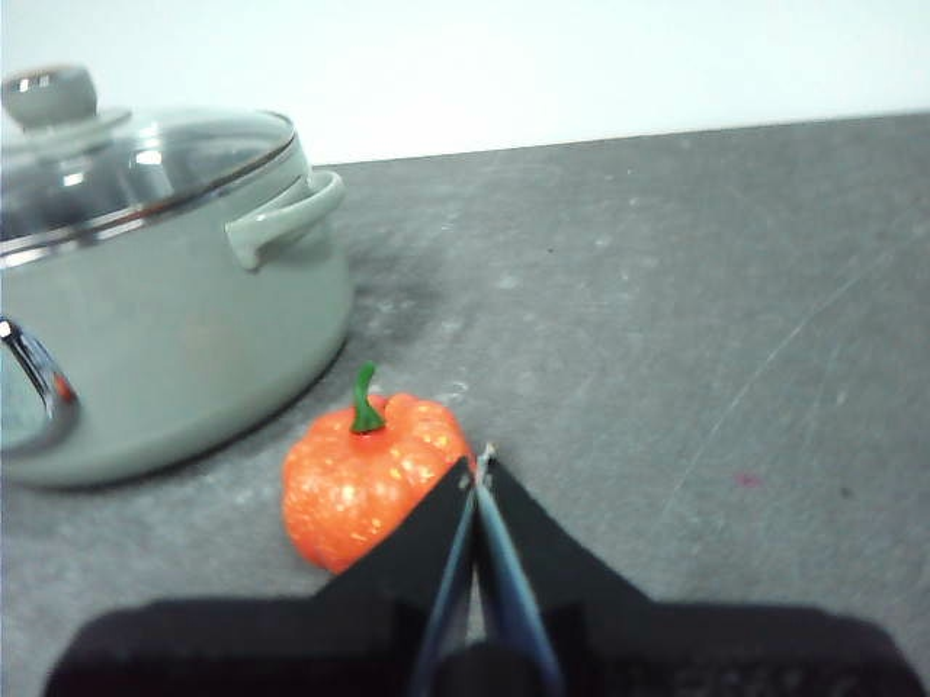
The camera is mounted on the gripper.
To center on the pot at (179, 289), the arm must translate left.
The lateral correction needed for the lid at (69, 167) is to the left.
The forward offset of the pot at (179, 289) from the gripper's fingertips along the gripper's pointing direction is 17.8 cm.
In the camera picture, the vertical way to aim at the lid at (69, 167) is up.
